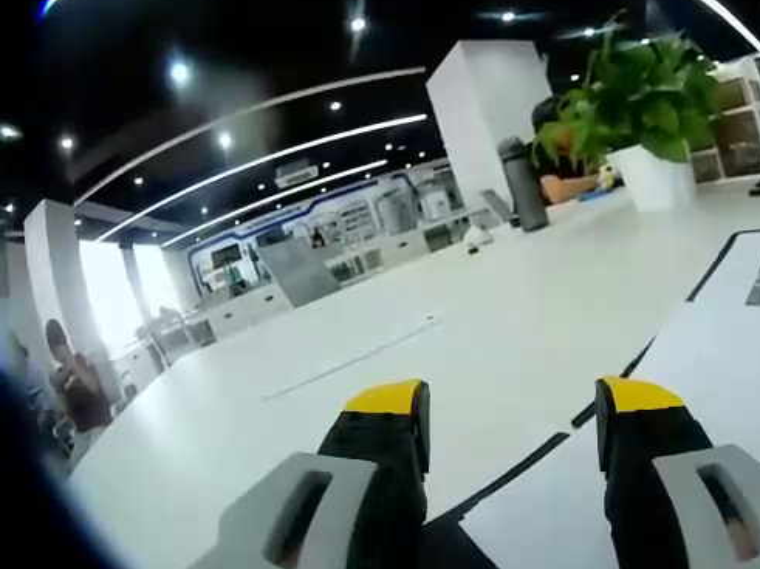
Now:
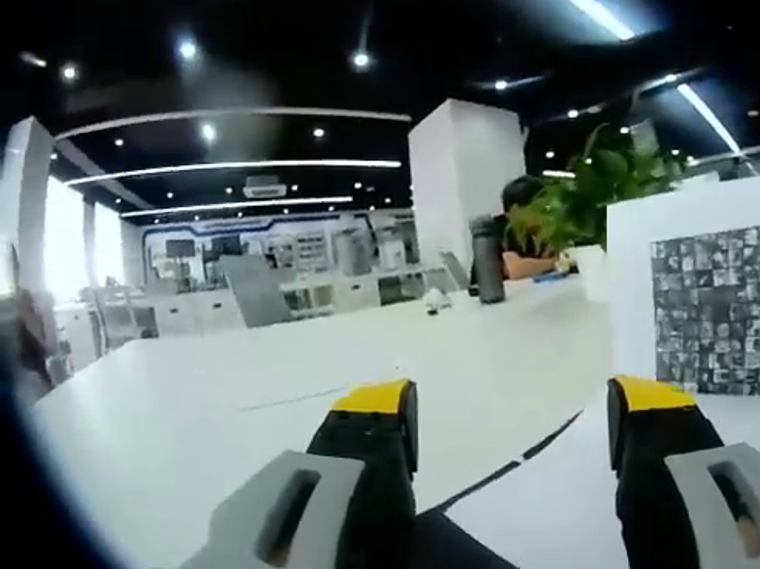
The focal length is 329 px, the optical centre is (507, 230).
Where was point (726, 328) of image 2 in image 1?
moved
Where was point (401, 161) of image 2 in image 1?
[425, 113]
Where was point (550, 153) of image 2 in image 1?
[574, 76]
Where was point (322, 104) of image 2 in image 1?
[332, 78]
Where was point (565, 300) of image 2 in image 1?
[613, 214]
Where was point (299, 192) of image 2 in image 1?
[331, 168]
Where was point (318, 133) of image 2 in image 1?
[335, 107]
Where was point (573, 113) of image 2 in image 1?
[589, 32]
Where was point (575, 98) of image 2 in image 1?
[587, 17]
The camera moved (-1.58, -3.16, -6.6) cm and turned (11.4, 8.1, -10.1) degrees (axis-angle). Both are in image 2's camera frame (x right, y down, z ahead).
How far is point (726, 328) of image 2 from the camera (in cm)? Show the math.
Same point in image 1: it moved, so can't triangulate
Estimated depth ~ 19.7 cm
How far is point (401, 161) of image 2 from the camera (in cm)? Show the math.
Same point in image 1: (425, 113)
Lens distortion: too large to triangulate
Estimated depth ~ 533.3 cm
